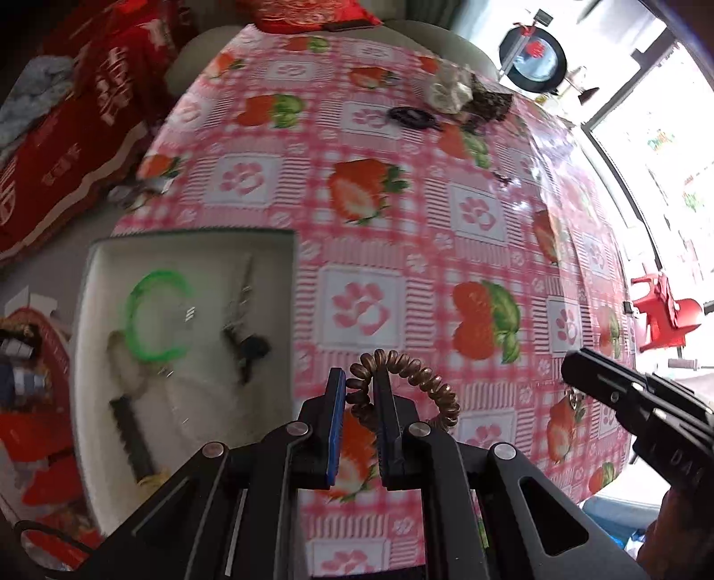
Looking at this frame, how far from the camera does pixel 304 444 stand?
0.075m

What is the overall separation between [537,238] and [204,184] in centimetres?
39.0

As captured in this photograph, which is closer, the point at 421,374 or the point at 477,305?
the point at 421,374

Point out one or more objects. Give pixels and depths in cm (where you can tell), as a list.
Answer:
- cream scrunchie (449,92): 29.4 cm
- green bangle (154,312)
- dark patterned scrunchie (489,105): 31.4 cm
- brown spiral hair tie (417,379)
- black hair tie (411,117)
- dark clip (252,350): 18.7 cm

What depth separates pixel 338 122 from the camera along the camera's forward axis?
27.7 centimetres

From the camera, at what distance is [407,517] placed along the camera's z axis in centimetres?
19.0

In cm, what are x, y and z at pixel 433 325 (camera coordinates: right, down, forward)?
(6.4, 1.7, 23.5)

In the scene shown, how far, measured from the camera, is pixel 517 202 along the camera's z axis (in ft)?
0.978

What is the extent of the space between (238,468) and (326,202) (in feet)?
0.760

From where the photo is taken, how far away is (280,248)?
0.211 m

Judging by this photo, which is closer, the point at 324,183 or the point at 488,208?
the point at 324,183

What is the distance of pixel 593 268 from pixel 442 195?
27.8 centimetres

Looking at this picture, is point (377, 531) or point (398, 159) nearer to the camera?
point (377, 531)

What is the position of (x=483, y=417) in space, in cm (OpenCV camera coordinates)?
(11.5, 10.4, 22.3)

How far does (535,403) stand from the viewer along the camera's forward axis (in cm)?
23.5

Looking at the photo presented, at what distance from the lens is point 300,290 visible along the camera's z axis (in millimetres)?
222

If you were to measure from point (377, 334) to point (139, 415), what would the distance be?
0.220 m

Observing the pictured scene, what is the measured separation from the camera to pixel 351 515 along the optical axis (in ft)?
0.603
